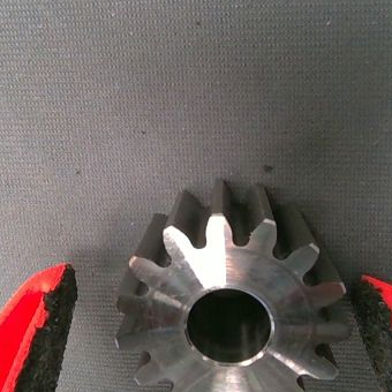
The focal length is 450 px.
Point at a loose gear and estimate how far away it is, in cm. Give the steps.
Position in the image: (229, 317)
Opposite edges: (129, 269), (338, 340)
Size in the image = √((338 − 129)² + (340 − 269)²) = 221 px
Physical size ≈ 4.1 cm
Depth = focal length × physical size ÷ size in the image = 450 × 4.1 ÷ 221 = 8.3 cm
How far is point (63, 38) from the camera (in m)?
0.094
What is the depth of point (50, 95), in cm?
9.7
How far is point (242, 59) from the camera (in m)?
0.090
